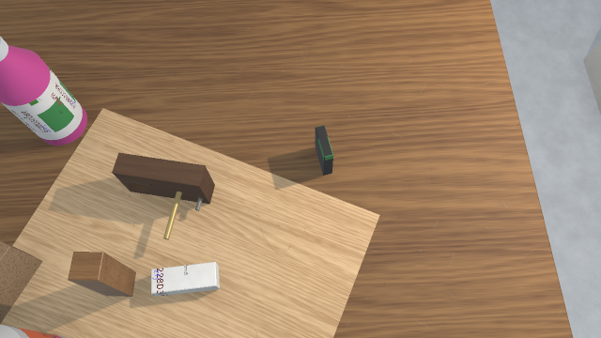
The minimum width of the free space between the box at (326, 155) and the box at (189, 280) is 15.7 cm.
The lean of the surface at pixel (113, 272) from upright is 0 deg.
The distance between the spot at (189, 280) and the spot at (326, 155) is 19.5 cm.
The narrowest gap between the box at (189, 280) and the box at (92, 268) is 2.2 cm.
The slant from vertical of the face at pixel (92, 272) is 90 deg.
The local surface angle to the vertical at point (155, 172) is 90 deg.
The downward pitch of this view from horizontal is 67 deg.
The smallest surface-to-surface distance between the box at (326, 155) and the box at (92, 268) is 23.4 cm.
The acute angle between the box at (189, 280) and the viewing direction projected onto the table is 87 deg.
